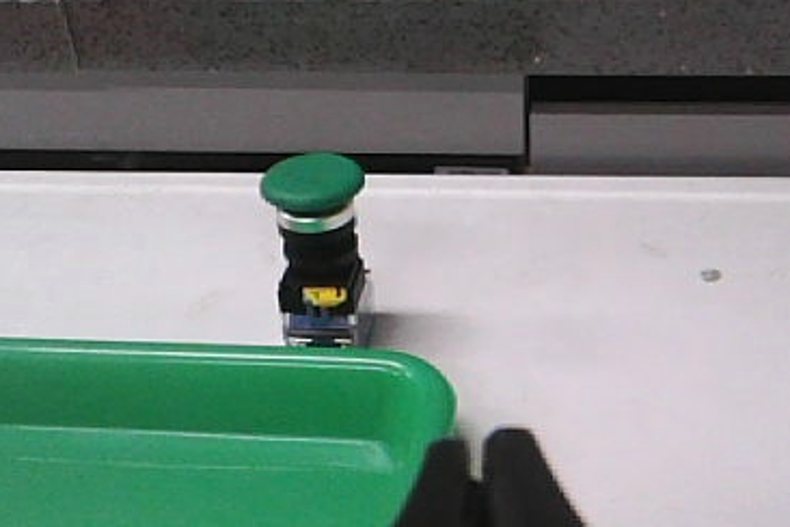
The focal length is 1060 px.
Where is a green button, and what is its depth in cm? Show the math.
Pixel: (311, 184)
Edges: (262, 184), (361, 184)
Apparent span = 361 - 262 = 99 px
True span ~ 3.6 cm
Distance = focal length * true span / apparent span = 1060 * 3.6 / 99 = 38.5 cm
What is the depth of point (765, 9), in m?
0.485
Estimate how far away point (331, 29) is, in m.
0.514
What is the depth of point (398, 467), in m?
0.368
